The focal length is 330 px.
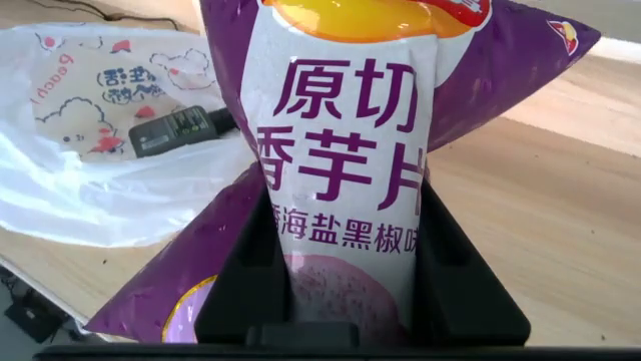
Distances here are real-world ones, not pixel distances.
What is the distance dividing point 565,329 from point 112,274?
1.458ft

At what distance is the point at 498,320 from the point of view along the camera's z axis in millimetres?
65

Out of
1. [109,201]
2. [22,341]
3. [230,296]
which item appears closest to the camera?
[230,296]

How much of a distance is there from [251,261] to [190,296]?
0.126 feet

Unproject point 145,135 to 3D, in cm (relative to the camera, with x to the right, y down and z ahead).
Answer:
(-21.8, -5.4, 40.9)

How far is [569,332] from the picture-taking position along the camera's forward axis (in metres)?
0.314

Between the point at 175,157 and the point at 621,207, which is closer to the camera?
the point at 175,157

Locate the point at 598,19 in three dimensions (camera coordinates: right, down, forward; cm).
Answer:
(29.9, -17.2, 35.7)

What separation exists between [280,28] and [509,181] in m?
0.446

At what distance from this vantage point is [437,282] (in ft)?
0.234

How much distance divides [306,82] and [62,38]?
457 millimetres

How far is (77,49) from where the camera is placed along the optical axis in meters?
0.414

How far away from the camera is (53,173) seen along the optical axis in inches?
10.73

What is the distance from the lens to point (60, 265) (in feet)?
1.094

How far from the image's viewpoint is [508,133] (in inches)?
19.88

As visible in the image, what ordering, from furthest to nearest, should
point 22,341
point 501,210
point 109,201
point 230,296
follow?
point 22,341
point 501,210
point 109,201
point 230,296

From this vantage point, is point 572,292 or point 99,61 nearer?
point 572,292

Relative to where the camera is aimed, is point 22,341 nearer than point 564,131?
No

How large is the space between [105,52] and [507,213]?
56.3cm

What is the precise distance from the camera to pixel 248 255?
0.268 ft

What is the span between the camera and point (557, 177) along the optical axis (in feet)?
1.470

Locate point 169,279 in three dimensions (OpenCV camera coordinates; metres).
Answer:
(-0.051, 0.033, 0.110)

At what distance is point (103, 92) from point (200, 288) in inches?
19.62
